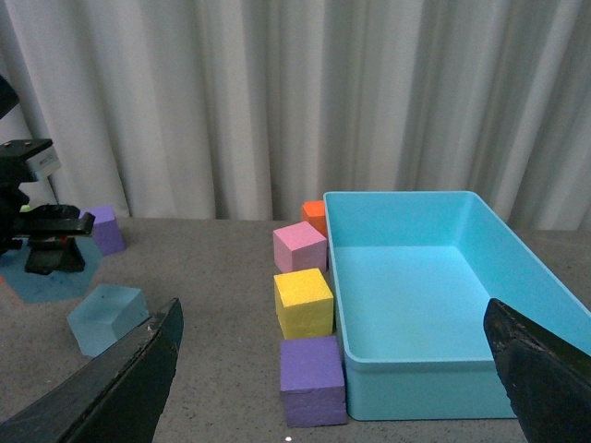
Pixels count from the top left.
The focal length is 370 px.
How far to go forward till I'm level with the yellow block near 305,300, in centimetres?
About 24.7 cm.
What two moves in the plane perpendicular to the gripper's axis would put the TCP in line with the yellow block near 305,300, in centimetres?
0.2 cm to the right, 21.5 cm down.
